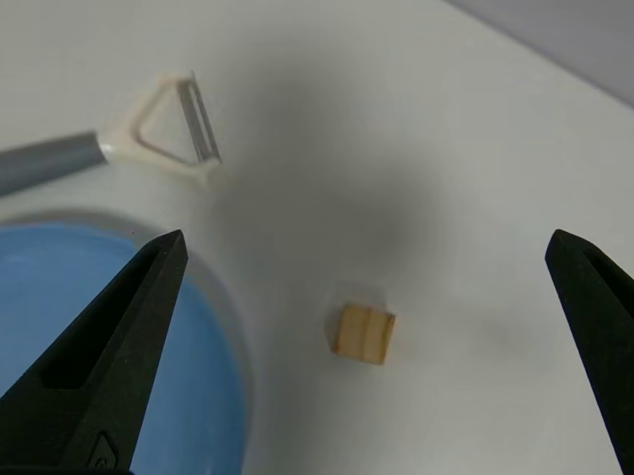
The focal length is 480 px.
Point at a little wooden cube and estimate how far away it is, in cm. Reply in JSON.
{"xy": [364, 334], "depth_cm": 22.8}
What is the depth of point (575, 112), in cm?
28.4
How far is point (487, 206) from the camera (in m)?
0.271
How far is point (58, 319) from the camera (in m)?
0.250
